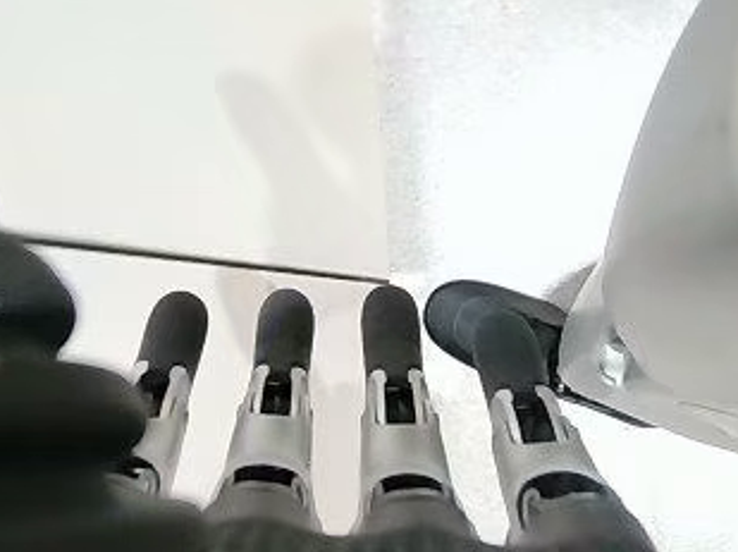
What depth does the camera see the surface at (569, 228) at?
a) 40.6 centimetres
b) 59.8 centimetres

b

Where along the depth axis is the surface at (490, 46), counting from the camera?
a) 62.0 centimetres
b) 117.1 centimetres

a

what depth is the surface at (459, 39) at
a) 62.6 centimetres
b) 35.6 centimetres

a

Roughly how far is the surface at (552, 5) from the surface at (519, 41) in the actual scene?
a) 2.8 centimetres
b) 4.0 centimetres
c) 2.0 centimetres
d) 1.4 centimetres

b

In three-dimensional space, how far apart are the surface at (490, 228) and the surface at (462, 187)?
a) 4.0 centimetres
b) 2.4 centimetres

a

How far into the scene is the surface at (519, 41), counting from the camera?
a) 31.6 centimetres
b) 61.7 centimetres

b

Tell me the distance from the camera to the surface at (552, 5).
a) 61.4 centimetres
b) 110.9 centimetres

a

